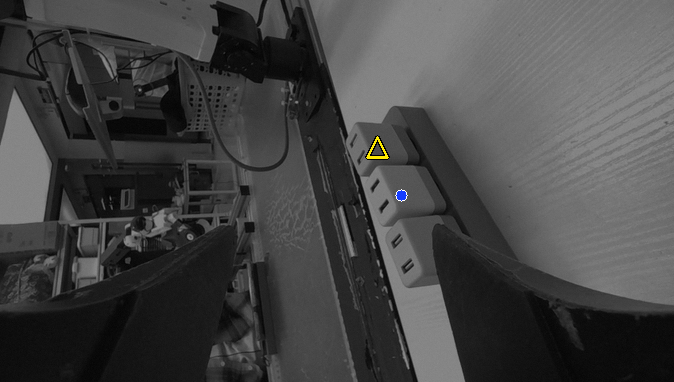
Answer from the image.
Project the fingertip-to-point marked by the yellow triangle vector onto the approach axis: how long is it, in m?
0.103 m

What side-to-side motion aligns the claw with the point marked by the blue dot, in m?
Right: 0.046 m

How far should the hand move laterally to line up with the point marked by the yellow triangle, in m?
Right: 0.033 m

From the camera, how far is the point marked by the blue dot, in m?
0.229 m

